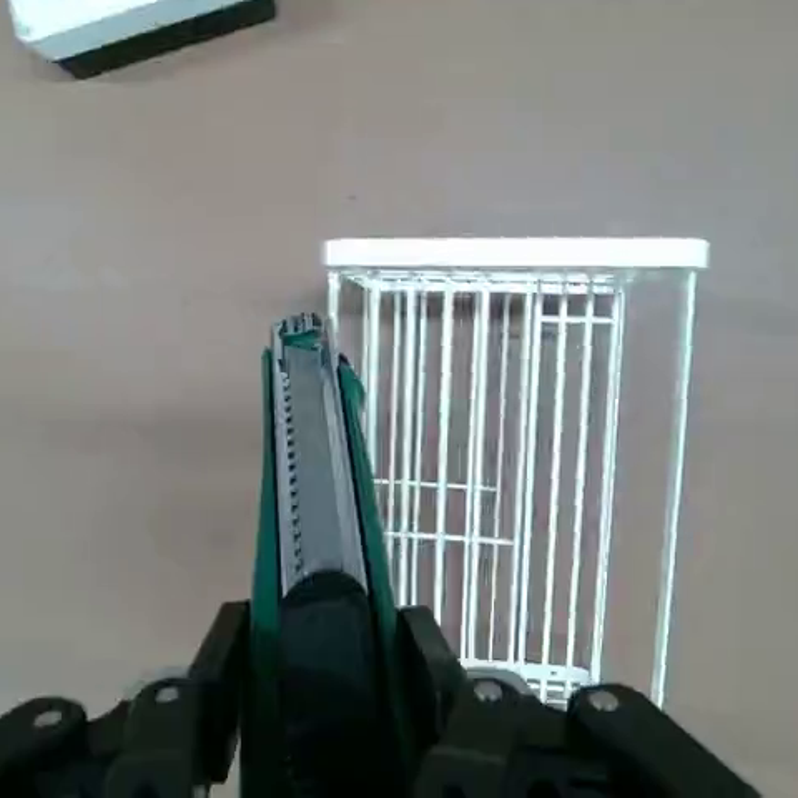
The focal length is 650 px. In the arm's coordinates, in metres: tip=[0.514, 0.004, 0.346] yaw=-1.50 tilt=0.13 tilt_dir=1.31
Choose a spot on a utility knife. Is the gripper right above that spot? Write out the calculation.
Utility knife: at (310, 458)
Where the gripper would land: (334, 627)
Gap right in the image ≈ -0.005 m
Gap up in the image ≈ 0.041 m
Image right, in the arm's axes = (cos(yaw), sin(yaw)) = (cos(-1.50), sin(-1.50)) = (0.071, -0.997)
Image up, in the arm's axes = (-sin(yaw), cos(yaw)) = (0.997, 0.071)
Move = gap right * image right + gap up * image up = -0.005 * (0.071, -0.997) + 0.041 * (0.997, 0.071) = (0.041, 0.008) m
New position = tip + move = (0.514, 0.004) + (0.041, 0.008) = (0.555, 0.012) m
Length of the move = sqrt(0.041^2 + 0.008^2) = 0.042 m
Lined up (within 0.02 m)? 0.042 >= 0.02, so no
